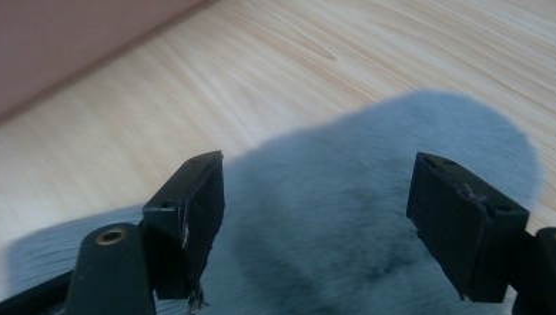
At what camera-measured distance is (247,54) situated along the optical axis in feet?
0.677

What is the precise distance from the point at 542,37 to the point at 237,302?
0.250 metres

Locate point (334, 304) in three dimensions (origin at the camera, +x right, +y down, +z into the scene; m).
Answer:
(0.023, 0.061, 0.126)

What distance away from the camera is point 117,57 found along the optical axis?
0.210 metres

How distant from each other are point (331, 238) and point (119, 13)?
181 mm

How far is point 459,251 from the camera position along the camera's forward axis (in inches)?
3.00

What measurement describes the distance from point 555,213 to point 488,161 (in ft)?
0.117

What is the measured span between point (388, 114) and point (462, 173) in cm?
9.6

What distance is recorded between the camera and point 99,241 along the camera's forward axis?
6.5 cm

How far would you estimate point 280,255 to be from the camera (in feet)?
0.451

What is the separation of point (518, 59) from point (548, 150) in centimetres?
7.0

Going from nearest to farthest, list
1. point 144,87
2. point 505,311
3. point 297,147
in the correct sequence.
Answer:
point 505,311, point 297,147, point 144,87

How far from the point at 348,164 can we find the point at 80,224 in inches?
5.33

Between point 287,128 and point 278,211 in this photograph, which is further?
point 287,128

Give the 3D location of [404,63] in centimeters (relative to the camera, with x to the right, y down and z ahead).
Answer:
(8.1, -6.0, 19.6)

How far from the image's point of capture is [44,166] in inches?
6.64

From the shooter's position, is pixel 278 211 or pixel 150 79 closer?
pixel 278 211

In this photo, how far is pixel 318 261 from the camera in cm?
13.5

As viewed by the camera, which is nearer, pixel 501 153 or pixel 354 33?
pixel 501 153

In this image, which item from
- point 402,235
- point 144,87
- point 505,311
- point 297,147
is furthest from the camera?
point 144,87

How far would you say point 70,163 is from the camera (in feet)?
0.554

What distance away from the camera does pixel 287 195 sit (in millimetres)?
153

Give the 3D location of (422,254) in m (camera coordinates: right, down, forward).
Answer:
(0.064, 0.043, 0.134)
